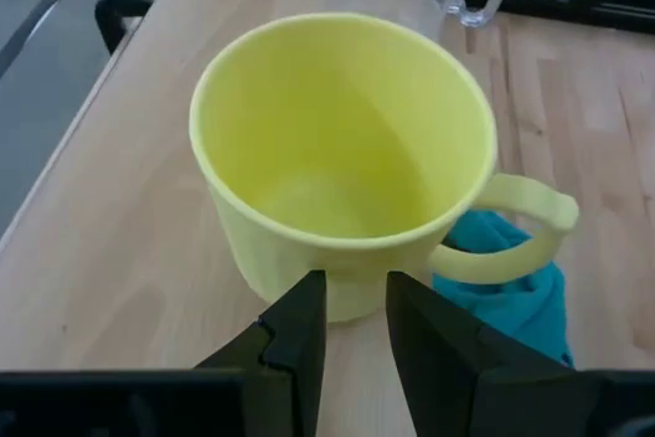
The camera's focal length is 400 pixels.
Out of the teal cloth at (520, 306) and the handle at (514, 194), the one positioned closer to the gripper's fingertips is the handle.
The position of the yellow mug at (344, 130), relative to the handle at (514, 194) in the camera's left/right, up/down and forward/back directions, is 0.050m left, 0.028m up and 0.039m forward.
